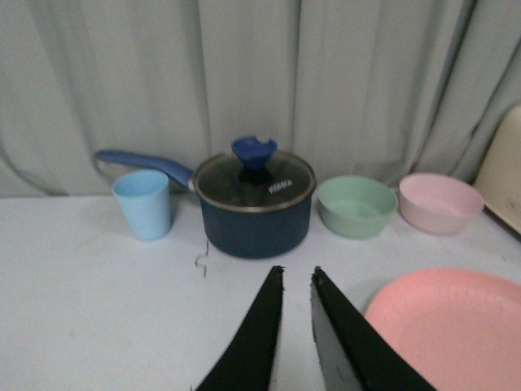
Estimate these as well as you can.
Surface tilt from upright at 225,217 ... 8 degrees
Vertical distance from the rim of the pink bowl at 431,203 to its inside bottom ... 4 cm
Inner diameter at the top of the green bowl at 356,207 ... 11 cm
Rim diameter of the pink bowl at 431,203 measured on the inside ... 11 cm
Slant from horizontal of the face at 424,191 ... 54 degrees
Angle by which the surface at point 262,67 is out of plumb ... 7 degrees
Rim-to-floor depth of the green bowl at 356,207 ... 4 cm
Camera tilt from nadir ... 58 degrees
